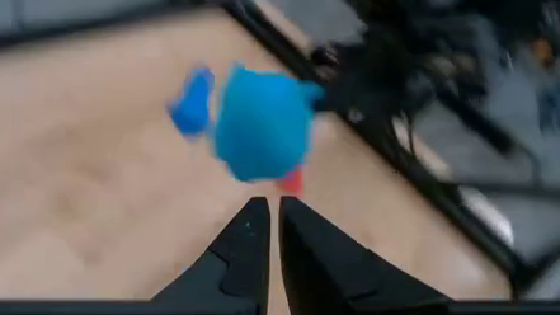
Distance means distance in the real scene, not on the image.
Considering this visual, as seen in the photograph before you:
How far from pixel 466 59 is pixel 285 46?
52.9 centimetres

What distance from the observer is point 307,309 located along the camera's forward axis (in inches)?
3.19

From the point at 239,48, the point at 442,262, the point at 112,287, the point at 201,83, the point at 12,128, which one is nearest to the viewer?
the point at 112,287

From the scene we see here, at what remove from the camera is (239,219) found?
0.090 metres

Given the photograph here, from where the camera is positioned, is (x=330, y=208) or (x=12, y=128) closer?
(x=12, y=128)

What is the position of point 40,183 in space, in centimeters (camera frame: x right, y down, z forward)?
(-22.7, 2.5, 36.7)

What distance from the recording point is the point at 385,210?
0.672 m

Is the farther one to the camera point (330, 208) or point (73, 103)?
point (330, 208)

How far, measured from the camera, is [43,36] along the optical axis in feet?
1.543

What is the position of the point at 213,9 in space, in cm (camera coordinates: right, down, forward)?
(-12.7, -28.3, 77.3)

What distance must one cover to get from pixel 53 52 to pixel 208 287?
0.516 meters

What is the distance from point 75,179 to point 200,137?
178 millimetres

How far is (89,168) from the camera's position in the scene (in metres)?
0.408

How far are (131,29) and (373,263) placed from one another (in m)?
0.609

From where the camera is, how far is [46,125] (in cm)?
40.9

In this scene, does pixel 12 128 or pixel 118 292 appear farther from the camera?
pixel 12 128

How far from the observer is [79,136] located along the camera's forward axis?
0.425 metres

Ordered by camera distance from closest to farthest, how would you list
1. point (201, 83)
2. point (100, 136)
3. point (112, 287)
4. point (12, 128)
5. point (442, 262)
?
point (112, 287) < point (12, 128) < point (100, 136) < point (201, 83) < point (442, 262)

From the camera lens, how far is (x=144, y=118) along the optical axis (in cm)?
49.5

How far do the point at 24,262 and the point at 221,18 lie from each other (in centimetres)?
57.7

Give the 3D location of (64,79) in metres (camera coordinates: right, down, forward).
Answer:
(-0.255, -0.092, 0.460)

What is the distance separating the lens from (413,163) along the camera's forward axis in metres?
0.771
